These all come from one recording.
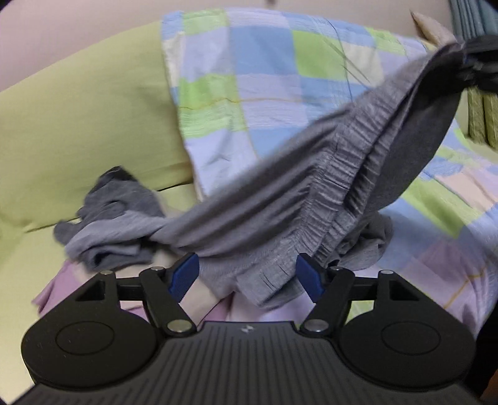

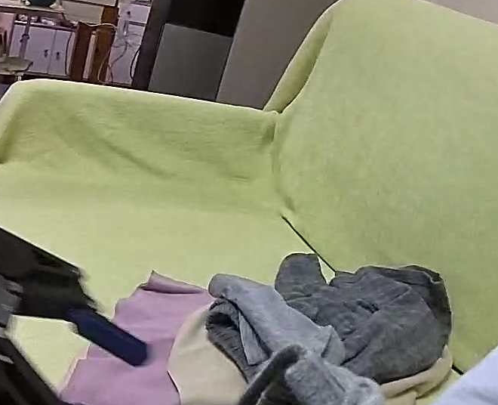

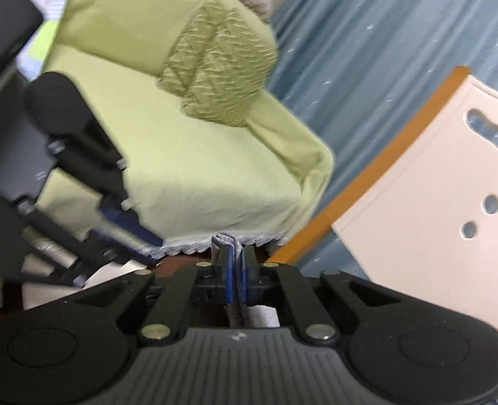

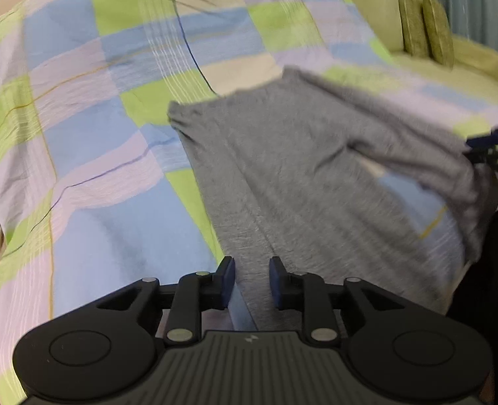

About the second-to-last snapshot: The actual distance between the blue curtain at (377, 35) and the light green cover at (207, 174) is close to 1.068 m.
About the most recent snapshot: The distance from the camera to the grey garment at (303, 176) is 0.233 m.
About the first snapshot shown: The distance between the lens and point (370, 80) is 0.603 m.
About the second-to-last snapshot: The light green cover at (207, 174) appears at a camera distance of 0.692 m.
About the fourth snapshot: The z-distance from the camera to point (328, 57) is 0.528 m.
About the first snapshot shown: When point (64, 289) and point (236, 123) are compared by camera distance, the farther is point (236, 123).
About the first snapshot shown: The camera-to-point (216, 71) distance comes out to 0.494 m.
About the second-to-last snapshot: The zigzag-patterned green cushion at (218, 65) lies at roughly 0.810 m from the camera.
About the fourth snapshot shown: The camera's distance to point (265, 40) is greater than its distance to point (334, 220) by 0.306 m.
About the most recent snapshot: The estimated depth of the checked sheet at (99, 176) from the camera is 0.298 m.
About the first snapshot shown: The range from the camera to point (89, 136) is 0.486 m.
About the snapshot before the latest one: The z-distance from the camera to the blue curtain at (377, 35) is 1.065 m.
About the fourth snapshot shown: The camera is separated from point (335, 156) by 0.243 m.
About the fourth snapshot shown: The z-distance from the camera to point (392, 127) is 0.265 m.
